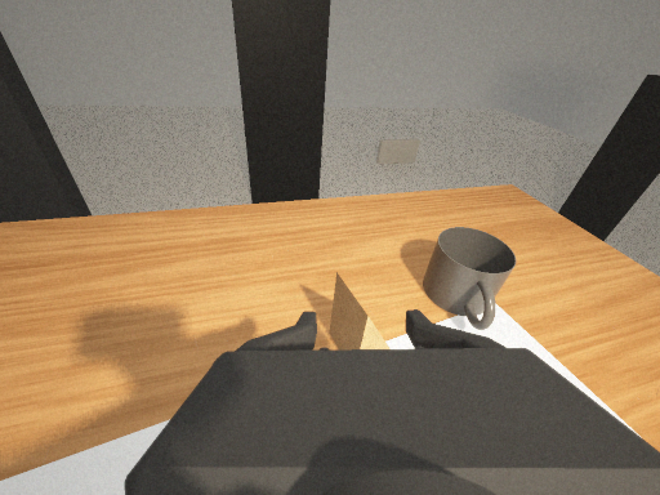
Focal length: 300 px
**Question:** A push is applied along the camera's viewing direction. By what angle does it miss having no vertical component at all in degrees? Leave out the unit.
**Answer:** 38

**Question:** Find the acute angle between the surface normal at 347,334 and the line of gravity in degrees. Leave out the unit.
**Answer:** 90

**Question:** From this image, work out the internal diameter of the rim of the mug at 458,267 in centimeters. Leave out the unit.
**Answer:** 8.1

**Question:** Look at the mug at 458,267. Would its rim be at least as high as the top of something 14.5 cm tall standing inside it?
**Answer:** no

